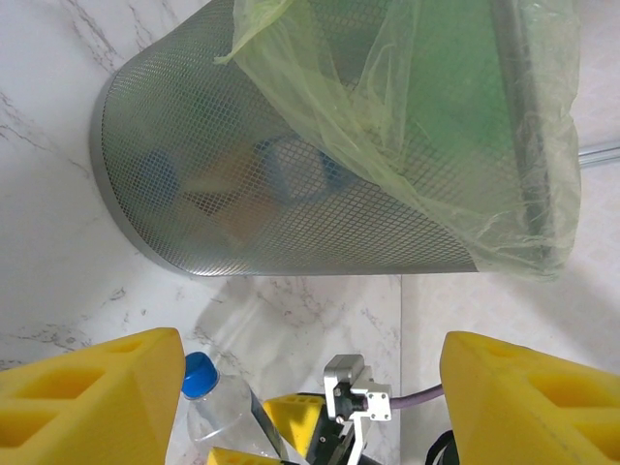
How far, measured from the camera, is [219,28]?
20.8 cm

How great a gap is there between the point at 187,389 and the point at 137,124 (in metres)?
0.198

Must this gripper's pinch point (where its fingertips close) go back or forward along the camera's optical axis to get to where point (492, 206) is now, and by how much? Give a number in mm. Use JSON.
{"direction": "forward", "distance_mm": 51}

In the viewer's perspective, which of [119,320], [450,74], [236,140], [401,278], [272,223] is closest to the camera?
[450,74]

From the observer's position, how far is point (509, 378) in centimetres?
6.8

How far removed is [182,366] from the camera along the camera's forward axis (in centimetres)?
9.5

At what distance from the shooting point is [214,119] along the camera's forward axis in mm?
211

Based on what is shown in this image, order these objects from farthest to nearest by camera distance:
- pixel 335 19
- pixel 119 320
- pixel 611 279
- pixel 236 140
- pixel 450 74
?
pixel 611 279 > pixel 119 320 > pixel 236 140 > pixel 335 19 > pixel 450 74

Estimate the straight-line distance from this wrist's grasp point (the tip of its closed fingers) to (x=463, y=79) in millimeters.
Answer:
105

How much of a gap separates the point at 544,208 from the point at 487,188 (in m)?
0.024

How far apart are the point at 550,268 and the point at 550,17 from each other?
108 millimetres

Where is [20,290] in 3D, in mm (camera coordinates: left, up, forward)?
(179, -37, 234)

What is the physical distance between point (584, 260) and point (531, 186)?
750 mm

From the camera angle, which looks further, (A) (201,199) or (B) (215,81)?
(A) (201,199)

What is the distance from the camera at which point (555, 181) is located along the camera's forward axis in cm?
14.0

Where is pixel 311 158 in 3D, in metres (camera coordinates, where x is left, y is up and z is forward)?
(-0.001, 0.036, 0.187)

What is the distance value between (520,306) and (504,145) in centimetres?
74.6

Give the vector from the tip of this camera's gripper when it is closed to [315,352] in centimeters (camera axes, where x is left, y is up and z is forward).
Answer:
(-0.8, -13.4, 41.7)

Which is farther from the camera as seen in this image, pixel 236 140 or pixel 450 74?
pixel 236 140

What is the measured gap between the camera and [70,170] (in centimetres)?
26.9

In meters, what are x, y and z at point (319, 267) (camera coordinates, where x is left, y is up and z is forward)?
(-0.007, -0.025, 0.260)

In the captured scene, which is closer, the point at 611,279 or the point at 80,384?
the point at 80,384

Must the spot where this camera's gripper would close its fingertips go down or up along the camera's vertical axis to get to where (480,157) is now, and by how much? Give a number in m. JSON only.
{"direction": "up", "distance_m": 0.057}

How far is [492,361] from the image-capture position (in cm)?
7.4

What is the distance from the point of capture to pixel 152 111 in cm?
24.1

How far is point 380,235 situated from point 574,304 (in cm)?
70.5

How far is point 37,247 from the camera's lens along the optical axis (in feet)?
0.803
